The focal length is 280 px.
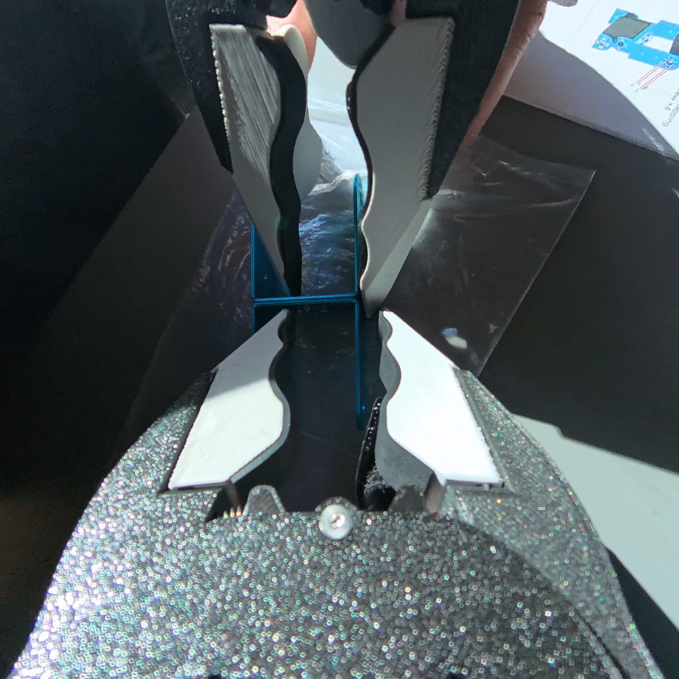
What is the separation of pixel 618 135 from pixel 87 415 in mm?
344

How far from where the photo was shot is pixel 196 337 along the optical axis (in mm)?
182

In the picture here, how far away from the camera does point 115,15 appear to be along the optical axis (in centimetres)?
18.0

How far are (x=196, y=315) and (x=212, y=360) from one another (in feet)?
0.103

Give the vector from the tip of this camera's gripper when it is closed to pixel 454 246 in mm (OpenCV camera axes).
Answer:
(60, -32, -7)

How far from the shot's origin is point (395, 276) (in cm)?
12.2

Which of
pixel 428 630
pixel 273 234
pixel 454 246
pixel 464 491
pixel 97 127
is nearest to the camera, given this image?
pixel 428 630

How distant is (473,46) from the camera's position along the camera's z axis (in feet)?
0.225

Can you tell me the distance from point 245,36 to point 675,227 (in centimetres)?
18.4

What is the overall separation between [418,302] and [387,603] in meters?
0.126

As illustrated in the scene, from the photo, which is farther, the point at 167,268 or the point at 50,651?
the point at 167,268

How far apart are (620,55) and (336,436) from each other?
0.226 metres

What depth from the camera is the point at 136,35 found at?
0.194 meters

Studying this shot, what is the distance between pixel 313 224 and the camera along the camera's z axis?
0.537ft

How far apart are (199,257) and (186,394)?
0.426ft

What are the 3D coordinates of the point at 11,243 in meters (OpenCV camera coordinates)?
(-0.197, -0.058, 0.171)

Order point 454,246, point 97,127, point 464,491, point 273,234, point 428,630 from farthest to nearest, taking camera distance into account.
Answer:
point 97,127 → point 454,246 → point 273,234 → point 464,491 → point 428,630

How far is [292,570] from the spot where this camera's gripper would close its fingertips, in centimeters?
11.9

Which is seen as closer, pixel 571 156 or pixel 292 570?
pixel 292 570

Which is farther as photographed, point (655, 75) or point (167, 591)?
point (655, 75)

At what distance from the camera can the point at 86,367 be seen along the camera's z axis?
201mm

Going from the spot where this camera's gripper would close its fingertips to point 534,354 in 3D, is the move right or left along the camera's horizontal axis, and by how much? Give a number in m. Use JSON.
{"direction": "right", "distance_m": 0.094}

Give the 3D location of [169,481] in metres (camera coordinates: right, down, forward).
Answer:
(-0.037, 0.031, 0.062)

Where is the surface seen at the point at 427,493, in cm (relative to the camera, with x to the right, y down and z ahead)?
(2.0, 3.5, 6.5)

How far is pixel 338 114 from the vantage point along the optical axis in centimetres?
16.3

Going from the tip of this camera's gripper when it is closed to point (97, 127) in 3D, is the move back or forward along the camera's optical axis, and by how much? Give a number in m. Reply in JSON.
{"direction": "forward", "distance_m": 0.033}

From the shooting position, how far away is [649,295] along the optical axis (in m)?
0.126
